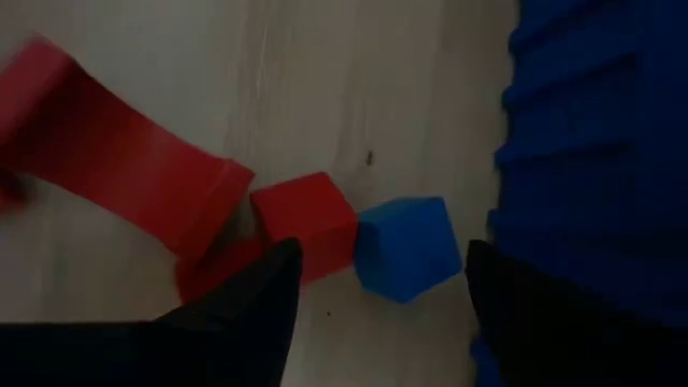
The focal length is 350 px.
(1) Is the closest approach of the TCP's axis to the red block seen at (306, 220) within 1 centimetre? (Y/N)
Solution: N
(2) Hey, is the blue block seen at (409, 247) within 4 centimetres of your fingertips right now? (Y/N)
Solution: Y
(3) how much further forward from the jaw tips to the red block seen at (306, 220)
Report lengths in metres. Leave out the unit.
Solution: 0.015
